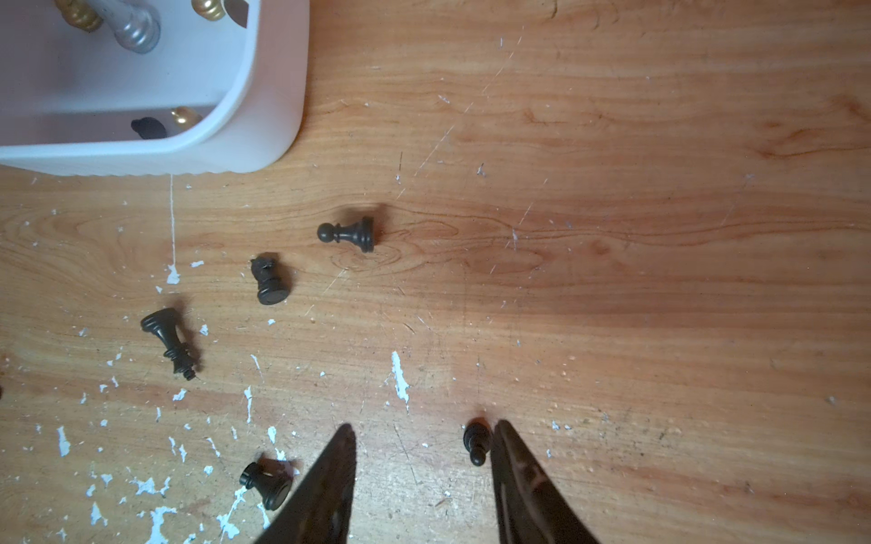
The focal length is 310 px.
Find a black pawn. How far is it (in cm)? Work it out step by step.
Location: (355, 233)
Opposite edges: (317, 234), (373, 234)
Apparent size = 373 - 317 = 56 px
True size ~ 3.6 cm
Distance from the camera = focal length * true size / apparent size = 310 * 3.6 / 56 = 19.9 cm
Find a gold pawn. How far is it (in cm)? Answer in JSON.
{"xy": [89, 25], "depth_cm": 23.4}
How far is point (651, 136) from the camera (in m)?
0.174
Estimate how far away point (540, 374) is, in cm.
17.5
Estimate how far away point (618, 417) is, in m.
0.167
